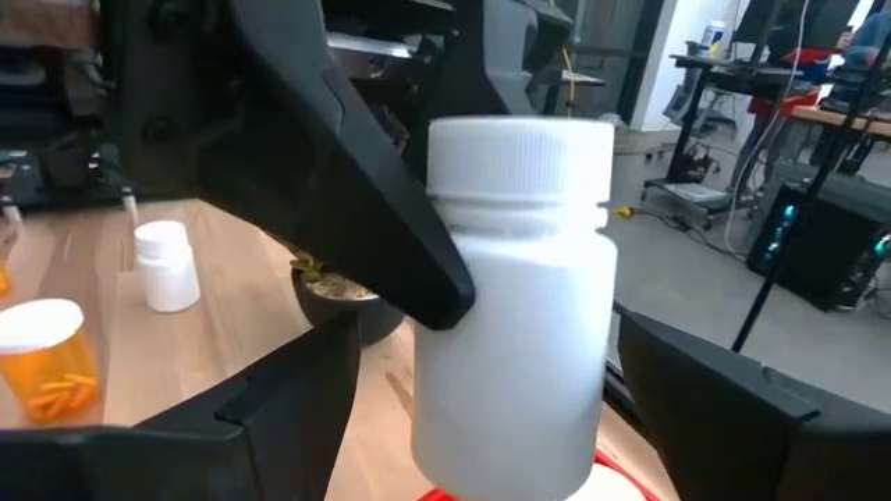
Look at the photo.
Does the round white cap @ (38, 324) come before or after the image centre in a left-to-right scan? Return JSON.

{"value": "before"}

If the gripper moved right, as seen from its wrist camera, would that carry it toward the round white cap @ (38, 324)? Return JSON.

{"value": "no"}

